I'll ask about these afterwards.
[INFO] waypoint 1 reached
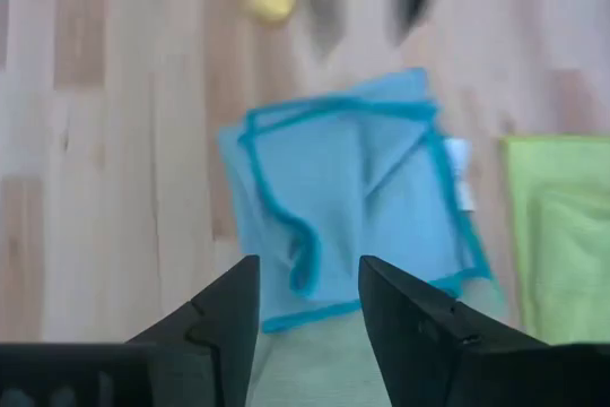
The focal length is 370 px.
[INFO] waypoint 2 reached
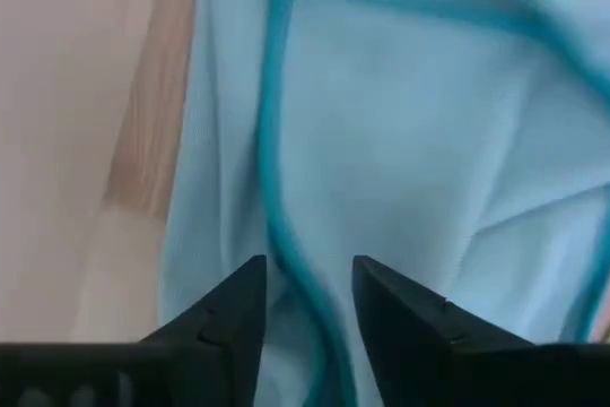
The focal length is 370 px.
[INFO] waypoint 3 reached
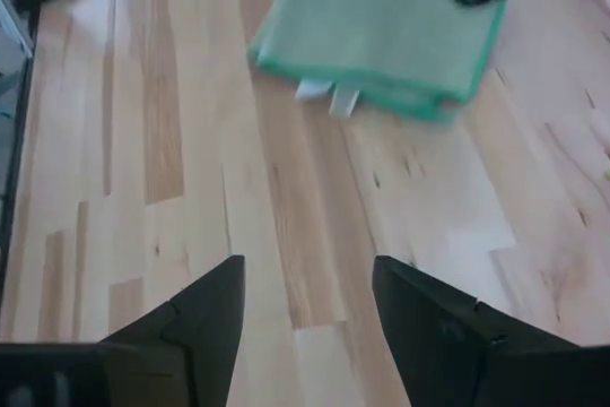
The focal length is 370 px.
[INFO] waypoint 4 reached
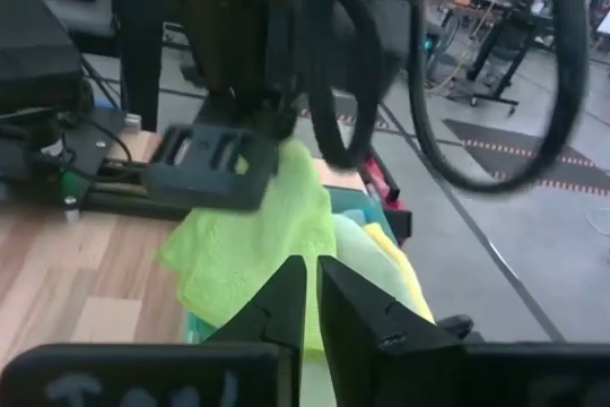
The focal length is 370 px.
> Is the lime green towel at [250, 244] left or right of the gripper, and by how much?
3.0 cm to the left
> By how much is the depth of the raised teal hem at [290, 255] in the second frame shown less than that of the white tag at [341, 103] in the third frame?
22.2 cm
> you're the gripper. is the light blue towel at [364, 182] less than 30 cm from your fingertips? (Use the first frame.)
yes
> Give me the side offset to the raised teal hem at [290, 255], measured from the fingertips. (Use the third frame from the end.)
0.5 cm to the left
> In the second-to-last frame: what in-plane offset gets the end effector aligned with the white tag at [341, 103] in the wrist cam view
5.2 cm to the right, 2.5 cm up
